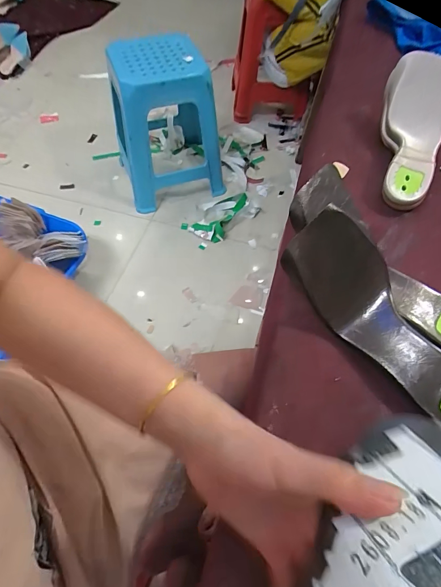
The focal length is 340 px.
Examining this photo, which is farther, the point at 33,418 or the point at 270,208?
the point at 270,208

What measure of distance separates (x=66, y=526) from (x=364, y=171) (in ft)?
1.80

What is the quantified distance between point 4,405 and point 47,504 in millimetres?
101

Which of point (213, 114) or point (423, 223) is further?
point (213, 114)

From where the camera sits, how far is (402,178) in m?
0.42

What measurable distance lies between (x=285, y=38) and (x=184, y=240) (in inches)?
35.64

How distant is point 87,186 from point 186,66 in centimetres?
65.3

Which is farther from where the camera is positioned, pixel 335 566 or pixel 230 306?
pixel 230 306

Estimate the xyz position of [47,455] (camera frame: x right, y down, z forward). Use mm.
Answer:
(-164, 154, 327)

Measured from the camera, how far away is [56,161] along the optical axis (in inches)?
58.61

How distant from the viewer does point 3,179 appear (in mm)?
1455

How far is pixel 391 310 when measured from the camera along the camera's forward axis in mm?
320

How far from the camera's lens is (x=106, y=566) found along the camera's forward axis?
335 mm

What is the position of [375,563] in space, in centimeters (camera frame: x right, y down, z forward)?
(6.9, 12.0, 14.9)

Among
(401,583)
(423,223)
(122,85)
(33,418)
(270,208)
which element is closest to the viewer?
(401,583)

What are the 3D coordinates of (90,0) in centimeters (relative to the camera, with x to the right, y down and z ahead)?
(-82.3, -186.2, 217.3)

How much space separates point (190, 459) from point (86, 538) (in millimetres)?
194

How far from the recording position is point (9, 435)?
32.0 centimetres

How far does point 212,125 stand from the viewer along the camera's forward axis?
3.803 feet

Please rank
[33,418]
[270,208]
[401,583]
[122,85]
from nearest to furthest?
[401,583], [33,418], [122,85], [270,208]

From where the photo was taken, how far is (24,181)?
4.691 feet

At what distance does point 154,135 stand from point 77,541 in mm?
1522

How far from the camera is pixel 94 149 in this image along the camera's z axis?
58.75 inches
